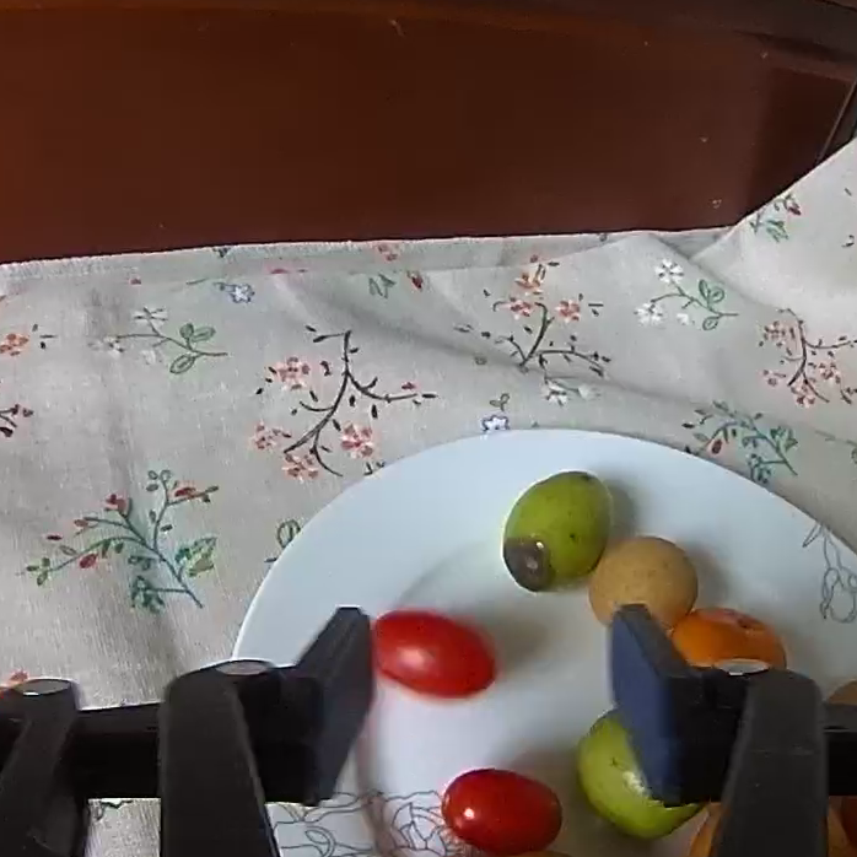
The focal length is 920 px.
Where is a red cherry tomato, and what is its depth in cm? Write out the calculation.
Location: (435, 655)
Opposite edges: (434, 613), (434, 699)
Span in pixels = 699 - 613 = 86 px
Physical span ≈ 2.1 cm
Distance = focal length * physical span / span in pixels = 920 * 2.1 / 86 = 22.5 cm
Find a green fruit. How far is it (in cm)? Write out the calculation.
Location: (558, 524)
Opposite edges: (558, 474), (558, 588)
Span in pixels = 588 - 474 = 114 px
Physical span ≈ 3.1 cm
Distance = focal length * physical span / span in pixels = 920 * 3.1 / 114 = 25.0 cm
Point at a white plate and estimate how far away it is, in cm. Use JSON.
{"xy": [371, 542], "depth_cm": 23.8}
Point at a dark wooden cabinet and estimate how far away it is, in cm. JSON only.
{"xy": [275, 49], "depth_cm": 26.0}
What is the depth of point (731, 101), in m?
0.35
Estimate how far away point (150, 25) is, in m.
0.24
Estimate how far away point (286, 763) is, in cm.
10.1
